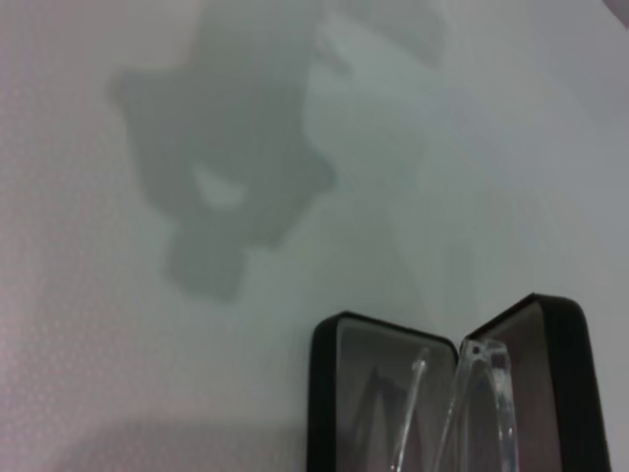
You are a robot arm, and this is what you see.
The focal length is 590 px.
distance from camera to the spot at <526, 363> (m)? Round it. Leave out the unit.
0.19
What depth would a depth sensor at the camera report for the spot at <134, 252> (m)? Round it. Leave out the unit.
0.20
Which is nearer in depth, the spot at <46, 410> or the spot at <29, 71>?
spot at <46, 410>
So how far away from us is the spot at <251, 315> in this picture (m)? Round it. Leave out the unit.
0.21
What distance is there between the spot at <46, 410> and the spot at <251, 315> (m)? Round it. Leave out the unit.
0.07
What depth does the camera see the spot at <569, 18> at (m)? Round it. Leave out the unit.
0.50
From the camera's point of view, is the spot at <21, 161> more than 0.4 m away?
no
